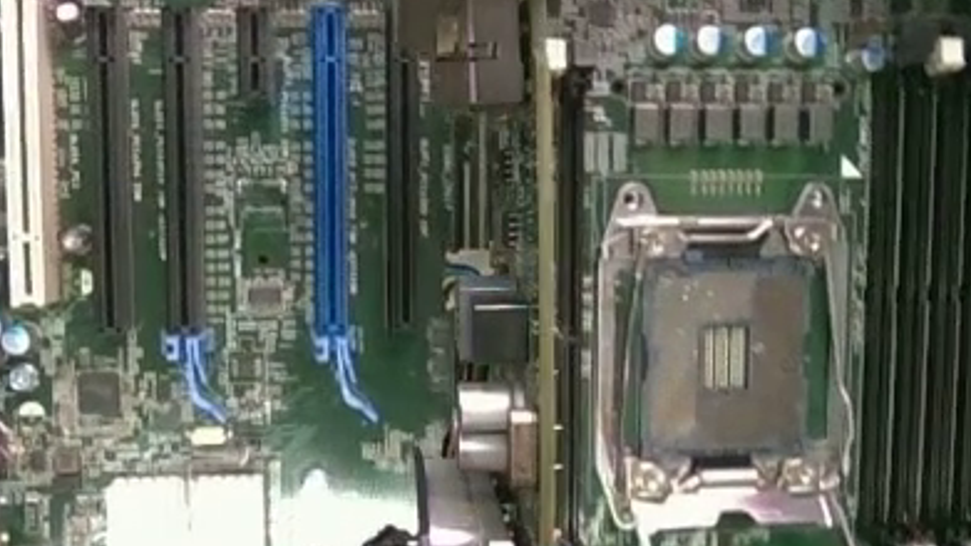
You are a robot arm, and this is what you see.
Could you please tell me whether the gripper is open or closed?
No gripper clearly visible
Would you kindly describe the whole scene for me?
This is a slightly blurry close-up of a green computer circuit board. Long black, blue and white slots run vertically on the left, and a square processor socket with a metal frame sits on the right. More long dark slots line the right edge, and small electronic components fill the spaces between.
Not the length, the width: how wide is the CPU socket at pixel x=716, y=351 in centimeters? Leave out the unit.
7.4
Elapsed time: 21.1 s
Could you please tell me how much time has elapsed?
21.1 s
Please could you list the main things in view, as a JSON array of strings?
["green circuit board", "processor socket with metal frame", "blue expansion slot", "black expansion slots", "white slot", "long dark slots", "round capacitors"]
